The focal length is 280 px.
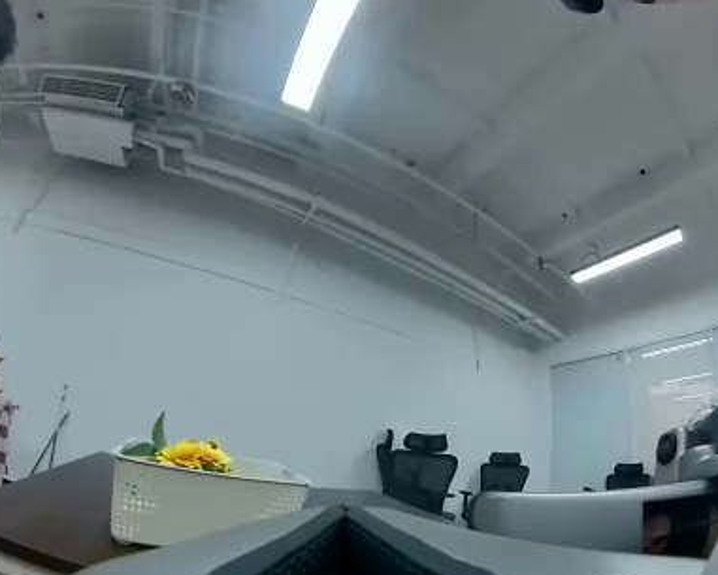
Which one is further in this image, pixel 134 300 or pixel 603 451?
pixel 603 451

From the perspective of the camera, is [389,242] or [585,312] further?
[585,312]

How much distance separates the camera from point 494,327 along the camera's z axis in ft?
11.581

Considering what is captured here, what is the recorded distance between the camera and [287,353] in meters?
2.182

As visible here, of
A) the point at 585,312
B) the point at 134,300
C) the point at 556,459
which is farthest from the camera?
the point at 585,312

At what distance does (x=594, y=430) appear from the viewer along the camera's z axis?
2506 millimetres

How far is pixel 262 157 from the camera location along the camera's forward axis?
263.8cm

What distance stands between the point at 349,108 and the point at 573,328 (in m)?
3.673

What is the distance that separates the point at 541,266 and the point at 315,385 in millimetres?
2411

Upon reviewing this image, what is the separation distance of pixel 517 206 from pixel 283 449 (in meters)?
3.407

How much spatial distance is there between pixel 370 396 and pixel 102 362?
7.017 ft

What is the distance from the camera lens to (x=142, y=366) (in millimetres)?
1656

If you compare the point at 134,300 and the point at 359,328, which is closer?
the point at 134,300

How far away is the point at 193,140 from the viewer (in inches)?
80.00

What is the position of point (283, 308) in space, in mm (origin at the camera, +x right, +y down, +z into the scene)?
(-628, 161, 2332)

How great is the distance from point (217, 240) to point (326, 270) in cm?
100.1

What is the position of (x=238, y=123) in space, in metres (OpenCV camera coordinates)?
(-0.959, -1.398, 2.208)

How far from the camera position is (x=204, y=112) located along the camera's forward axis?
86.90 inches

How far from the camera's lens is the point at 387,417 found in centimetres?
232.0

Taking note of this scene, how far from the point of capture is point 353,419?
2180 mm

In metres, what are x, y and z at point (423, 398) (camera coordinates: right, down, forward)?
(0.634, 1.055, 2.565)

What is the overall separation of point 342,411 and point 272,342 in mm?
814

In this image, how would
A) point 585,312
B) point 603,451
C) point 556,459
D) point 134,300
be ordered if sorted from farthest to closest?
point 585,312 → point 556,459 → point 603,451 → point 134,300
